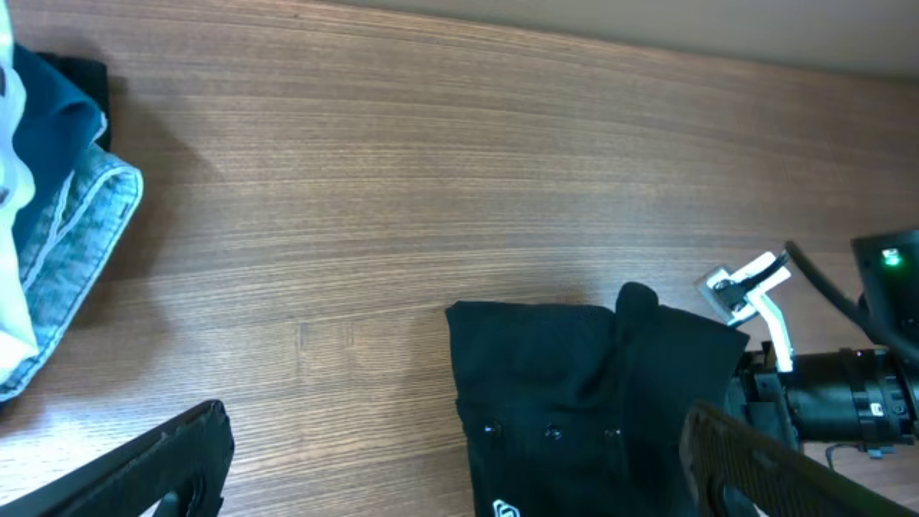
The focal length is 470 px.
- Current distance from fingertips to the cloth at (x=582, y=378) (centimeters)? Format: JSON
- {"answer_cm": 23.7}
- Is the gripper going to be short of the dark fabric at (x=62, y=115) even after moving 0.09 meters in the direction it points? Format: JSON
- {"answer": true}
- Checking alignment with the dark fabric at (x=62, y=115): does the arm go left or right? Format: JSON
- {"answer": "left"}
